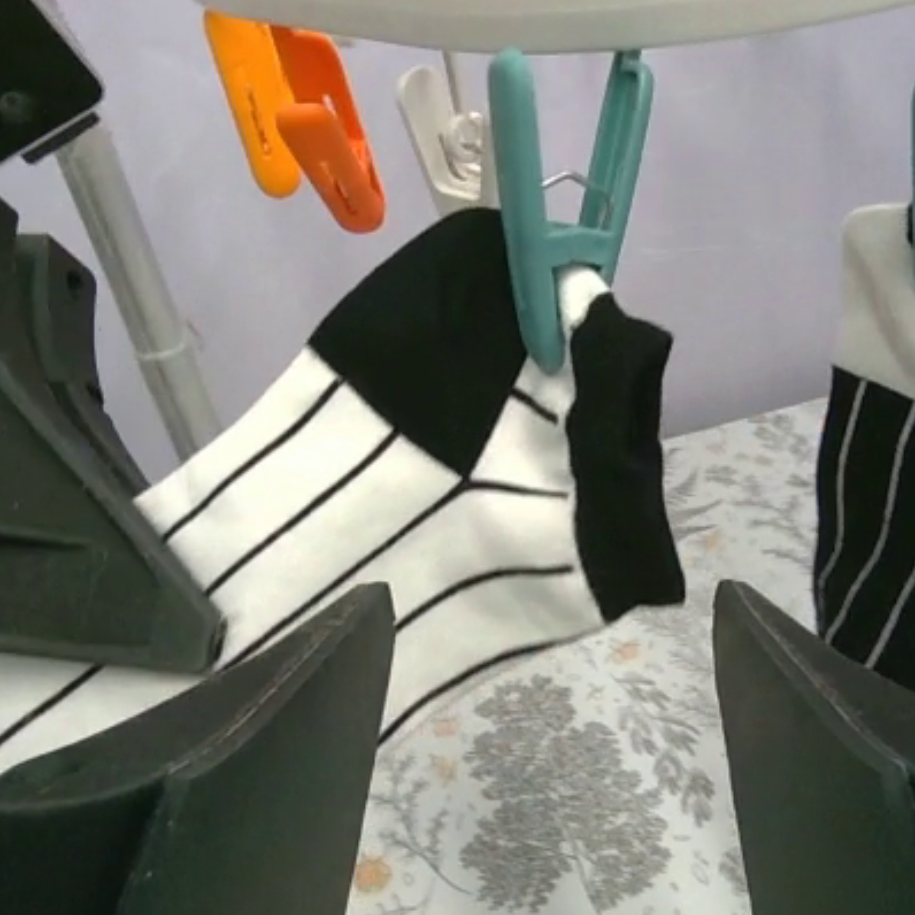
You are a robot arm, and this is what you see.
Question: If objects were handed over in order from the top of the image to the bottom, which of the teal clip located at (x=546, y=247) or the white black-striped sock located at (x=412, y=456) would be handed over first?
Answer: the teal clip

Question: Pulling a blind down over this picture from the top, which disappears first: the white black-striped sock located at (x=412, y=456) or the teal clip located at (x=546, y=247)?
Answer: the teal clip

